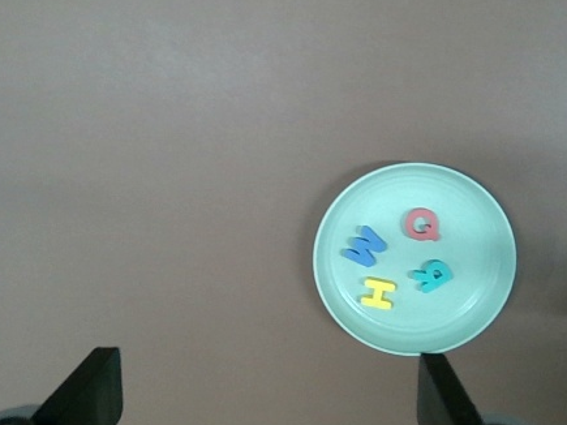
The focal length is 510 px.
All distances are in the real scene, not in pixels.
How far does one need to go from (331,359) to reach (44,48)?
0.455 metres

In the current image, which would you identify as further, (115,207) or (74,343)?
(74,343)

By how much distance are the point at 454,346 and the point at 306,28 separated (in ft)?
1.161

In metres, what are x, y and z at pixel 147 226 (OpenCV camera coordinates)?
(-0.148, 0.014, 0.560)

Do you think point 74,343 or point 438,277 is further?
point 74,343

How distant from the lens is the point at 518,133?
489 mm

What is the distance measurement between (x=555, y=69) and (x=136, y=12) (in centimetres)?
42.4

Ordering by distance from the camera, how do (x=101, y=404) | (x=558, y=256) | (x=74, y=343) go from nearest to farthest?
(x=101, y=404) < (x=558, y=256) < (x=74, y=343)

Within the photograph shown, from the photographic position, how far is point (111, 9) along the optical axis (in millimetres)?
517

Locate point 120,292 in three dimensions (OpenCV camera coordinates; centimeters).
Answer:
(-18.3, 9.0, 58.1)

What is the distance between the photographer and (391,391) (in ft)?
1.842

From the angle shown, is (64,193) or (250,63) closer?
(250,63)

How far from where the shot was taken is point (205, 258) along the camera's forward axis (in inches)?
22.02

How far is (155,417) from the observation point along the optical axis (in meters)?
0.607

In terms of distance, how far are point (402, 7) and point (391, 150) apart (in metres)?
0.141

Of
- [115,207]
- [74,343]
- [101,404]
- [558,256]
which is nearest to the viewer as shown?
[101,404]

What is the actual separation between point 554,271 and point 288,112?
12.58 inches

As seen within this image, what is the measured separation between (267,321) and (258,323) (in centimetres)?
1.1

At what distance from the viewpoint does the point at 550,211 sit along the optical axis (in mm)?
500

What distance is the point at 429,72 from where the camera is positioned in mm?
489

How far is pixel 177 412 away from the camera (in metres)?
0.602

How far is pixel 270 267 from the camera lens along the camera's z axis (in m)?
0.552

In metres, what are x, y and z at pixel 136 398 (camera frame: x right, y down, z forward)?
(-0.171, 0.216, 0.605)
